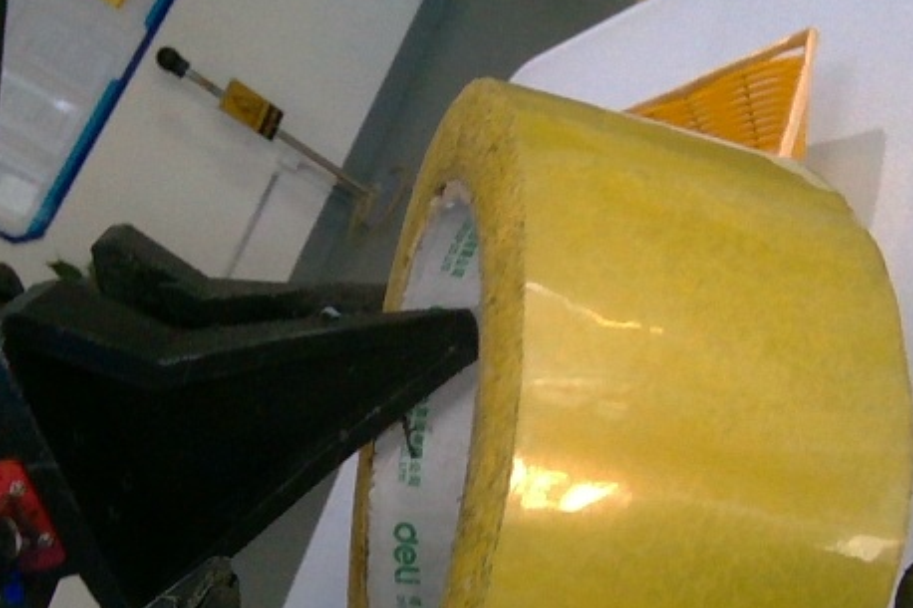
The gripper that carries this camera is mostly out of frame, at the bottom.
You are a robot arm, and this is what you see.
how much to nudge the hand left or right for the tape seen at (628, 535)
No need to be exact. Say it as you would aloud.
right: five millimetres
How far is the tape from the tool's pointing line, up or down, in the wrist camera image? No need to be exact. Say it as you would aloud.
up: nineteen millimetres
I'd like the distance from the camera to the tape. No need to be exact. Say it as you would aloud.
seventy-eight millimetres
